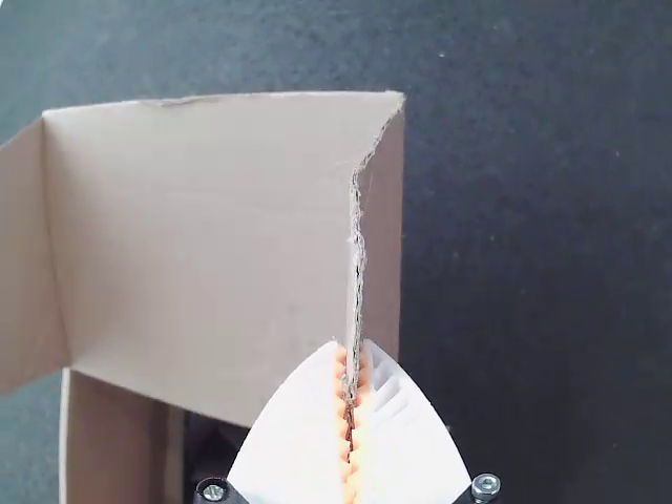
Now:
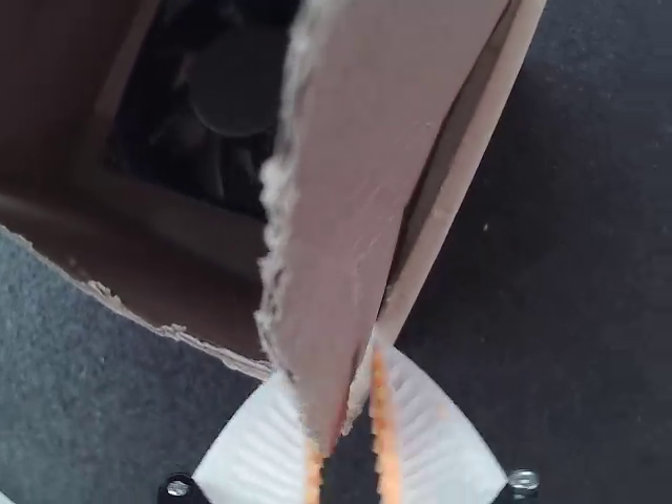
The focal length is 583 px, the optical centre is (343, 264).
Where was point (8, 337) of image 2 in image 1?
out of view
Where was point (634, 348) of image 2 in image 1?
out of view
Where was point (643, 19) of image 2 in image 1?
[570, 378]
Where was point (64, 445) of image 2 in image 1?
out of view
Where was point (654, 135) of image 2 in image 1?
[576, 479]
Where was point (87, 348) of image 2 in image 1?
out of view
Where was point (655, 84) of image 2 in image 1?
[579, 436]
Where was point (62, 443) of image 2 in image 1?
out of view
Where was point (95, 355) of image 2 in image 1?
out of view
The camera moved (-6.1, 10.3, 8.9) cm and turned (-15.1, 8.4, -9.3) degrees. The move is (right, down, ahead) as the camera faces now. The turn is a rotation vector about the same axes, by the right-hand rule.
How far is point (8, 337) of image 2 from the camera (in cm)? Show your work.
Same point in image 1: out of view, so can't triangulate
Estimated depth ~ 25.5 cm
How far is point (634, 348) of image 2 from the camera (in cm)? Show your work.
Same point in image 1: out of view, so can't triangulate
Estimated depth ~ 20.1 cm
